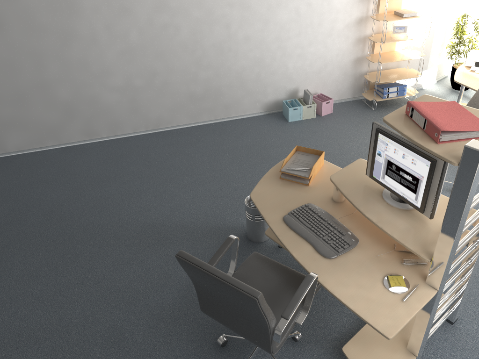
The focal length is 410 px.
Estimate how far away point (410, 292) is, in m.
2.115
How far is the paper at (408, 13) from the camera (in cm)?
495.5
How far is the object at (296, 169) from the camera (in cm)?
297.3
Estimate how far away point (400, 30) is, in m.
5.000
